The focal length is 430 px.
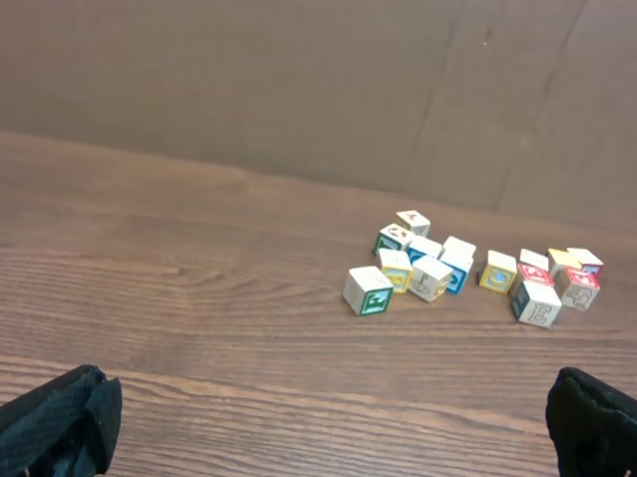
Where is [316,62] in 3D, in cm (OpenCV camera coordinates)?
(-0.3, -22.4, 54.9)

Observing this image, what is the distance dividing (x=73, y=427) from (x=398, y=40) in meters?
0.551

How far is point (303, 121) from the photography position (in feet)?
1.927

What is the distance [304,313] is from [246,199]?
0.211 meters

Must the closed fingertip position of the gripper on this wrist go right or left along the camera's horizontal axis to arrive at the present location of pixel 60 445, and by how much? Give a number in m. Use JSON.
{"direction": "left", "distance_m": 0.049}

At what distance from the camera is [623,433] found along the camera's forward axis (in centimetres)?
6.7

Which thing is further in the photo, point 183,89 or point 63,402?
point 183,89

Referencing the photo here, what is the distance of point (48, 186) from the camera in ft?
1.546

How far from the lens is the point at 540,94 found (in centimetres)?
56.5

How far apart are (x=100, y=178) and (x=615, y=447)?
546mm

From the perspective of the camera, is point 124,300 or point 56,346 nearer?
point 56,346

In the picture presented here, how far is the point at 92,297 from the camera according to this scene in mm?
337

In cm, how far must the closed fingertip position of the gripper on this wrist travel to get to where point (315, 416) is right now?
20.6

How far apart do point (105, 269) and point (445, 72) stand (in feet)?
1.503

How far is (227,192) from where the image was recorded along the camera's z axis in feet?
1.765

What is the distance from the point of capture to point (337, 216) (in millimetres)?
534

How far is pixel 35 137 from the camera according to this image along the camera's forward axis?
23.41 inches

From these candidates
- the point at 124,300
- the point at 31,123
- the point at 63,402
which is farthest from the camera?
the point at 31,123

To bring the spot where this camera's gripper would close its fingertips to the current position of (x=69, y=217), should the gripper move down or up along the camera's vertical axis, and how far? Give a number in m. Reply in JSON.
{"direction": "up", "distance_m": 0.054}

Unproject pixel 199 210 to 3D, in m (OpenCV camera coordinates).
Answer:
(-0.134, -0.032, 0.486)

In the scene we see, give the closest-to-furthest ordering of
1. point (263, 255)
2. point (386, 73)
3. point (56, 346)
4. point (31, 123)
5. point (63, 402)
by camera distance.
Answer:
1. point (63, 402)
2. point (56, 346)
3. point (263, 255)
4. point (386, 73)
5. point (31, 123)

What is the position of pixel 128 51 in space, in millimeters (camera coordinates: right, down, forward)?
(-243, -239, 546)

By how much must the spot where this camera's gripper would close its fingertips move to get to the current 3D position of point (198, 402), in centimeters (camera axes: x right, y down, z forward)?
(-7.6, 7.1, 18.0)

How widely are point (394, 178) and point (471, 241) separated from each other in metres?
0.149

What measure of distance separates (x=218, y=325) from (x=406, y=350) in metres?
0.153

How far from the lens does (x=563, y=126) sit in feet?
1.923

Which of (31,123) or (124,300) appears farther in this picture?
(31,123)
